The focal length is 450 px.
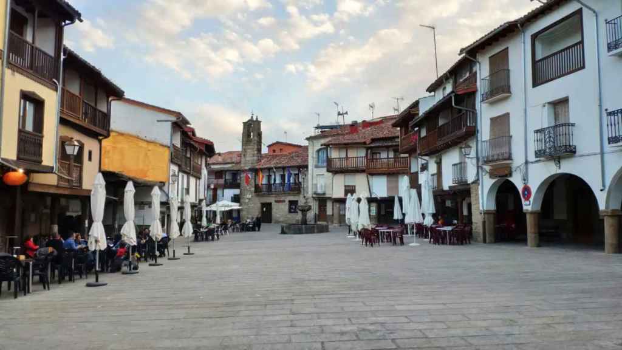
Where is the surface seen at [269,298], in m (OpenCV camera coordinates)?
(-0.81, 2.45, 8.96)

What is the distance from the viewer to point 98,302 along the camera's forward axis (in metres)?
9.06

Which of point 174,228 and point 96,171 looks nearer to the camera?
point 174,228

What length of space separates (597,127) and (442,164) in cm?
1466

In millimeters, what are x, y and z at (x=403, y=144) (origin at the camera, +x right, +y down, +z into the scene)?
(8201, -2662, 40094)

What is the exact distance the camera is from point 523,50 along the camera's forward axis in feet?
66.6

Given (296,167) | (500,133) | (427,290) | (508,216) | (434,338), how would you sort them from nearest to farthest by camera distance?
(434,338), (427,290), (500,133), (508,216), (296,167)

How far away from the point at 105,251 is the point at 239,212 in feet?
161

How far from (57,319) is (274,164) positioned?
174ft

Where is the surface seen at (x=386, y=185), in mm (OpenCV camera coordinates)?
(8304, 1177, 50125)

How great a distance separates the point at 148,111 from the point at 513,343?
3440 cm

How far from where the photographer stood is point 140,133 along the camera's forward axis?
116 ft

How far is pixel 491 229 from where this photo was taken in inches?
920

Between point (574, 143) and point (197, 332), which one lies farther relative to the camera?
point (574, 143)

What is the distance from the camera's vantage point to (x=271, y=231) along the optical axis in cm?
4397

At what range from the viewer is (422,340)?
19.5 ft

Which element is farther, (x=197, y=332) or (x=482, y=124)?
(x=482, y=124)

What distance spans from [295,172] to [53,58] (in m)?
43.0

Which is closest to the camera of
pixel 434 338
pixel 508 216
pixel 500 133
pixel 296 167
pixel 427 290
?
pixel 434 338

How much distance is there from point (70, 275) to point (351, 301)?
8107 mm

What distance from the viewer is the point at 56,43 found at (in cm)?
1725

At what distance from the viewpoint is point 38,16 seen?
16641 millimetres

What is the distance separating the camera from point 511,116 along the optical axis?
836 inches
